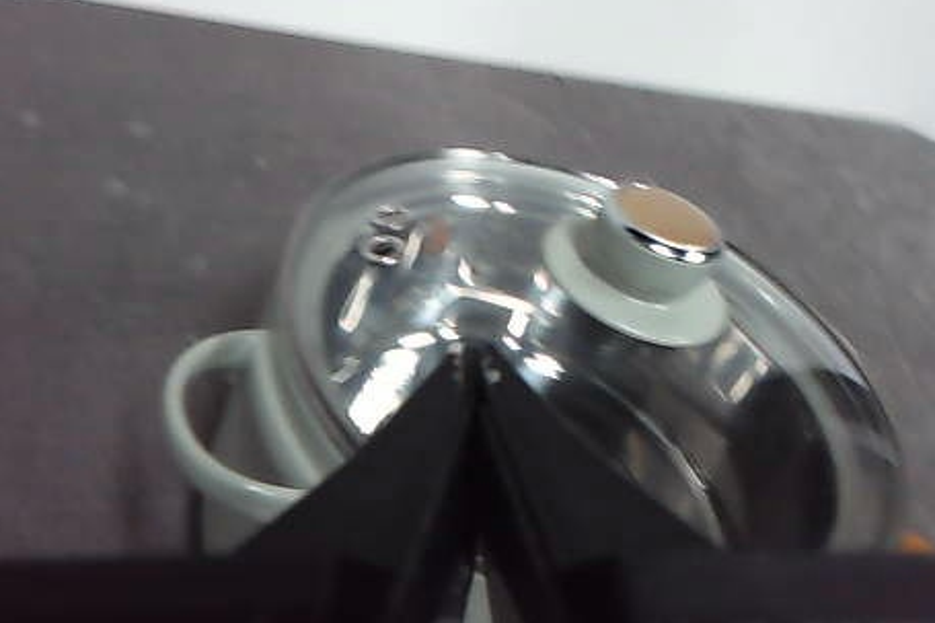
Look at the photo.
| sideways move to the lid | Right: 62 millimetres |
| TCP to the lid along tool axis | 158 millimetres |
